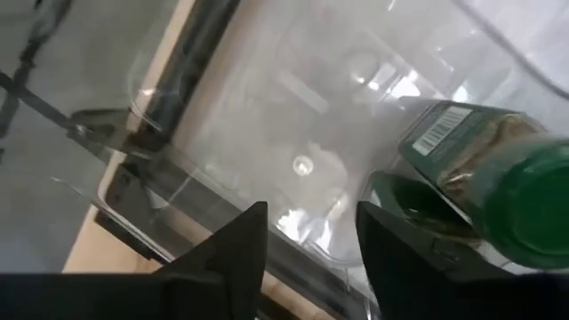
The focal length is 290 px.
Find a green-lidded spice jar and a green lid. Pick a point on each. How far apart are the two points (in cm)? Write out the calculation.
Green-lidded spice jar: at (483, 151), depth: about 10.5 cm
Green lid: at (520, 218), depth: about 8.6 cm
Offset across the image: about 2.1 cm
Depth offset = 10.5 - 8.6 = 1.9 cm
Total distance = sqrt(offset across the image^2 + depth offset^2) = sqrt(2.1^2 + 1.9^2) = 2.8 cm
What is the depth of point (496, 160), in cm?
9.6
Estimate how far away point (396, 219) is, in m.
0.088
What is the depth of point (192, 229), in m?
0.244
